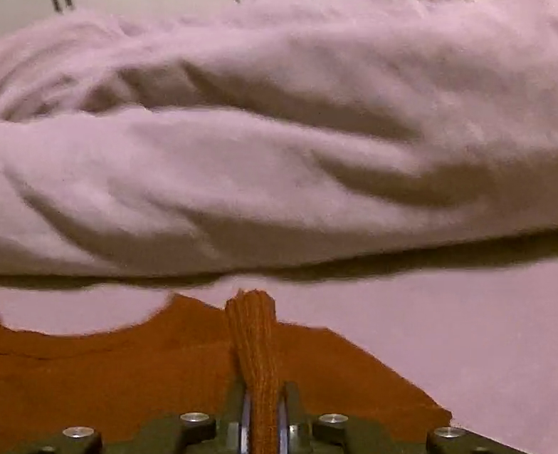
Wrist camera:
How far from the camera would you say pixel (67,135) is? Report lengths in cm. about 43.9 cm
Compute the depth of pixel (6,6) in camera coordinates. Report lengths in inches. about 82.8 in
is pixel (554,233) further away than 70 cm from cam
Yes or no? no
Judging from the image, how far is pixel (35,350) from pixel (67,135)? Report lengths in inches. about 7.6 in
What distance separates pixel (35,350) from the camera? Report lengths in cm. about 34.9 cm
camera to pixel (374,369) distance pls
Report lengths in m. about 0.268 m
